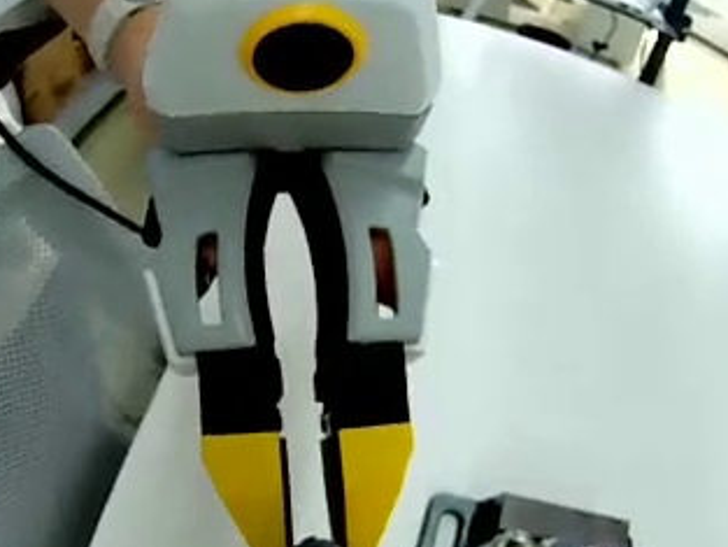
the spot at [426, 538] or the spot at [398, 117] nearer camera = The spot at [398, 117].
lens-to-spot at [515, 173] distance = 445 millimetres.
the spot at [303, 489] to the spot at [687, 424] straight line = 286 millimetres.
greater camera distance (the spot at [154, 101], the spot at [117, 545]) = The spot at [117, 545].
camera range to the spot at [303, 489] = 254 millimetres.
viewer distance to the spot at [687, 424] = 304 millimetres.
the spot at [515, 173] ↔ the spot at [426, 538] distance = 331 millimetres.
